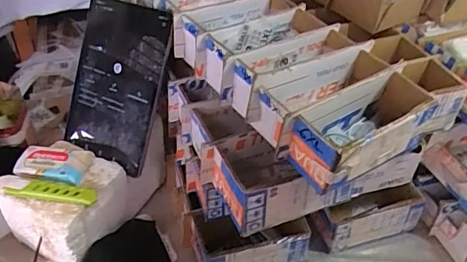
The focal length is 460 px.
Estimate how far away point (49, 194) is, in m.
0.64
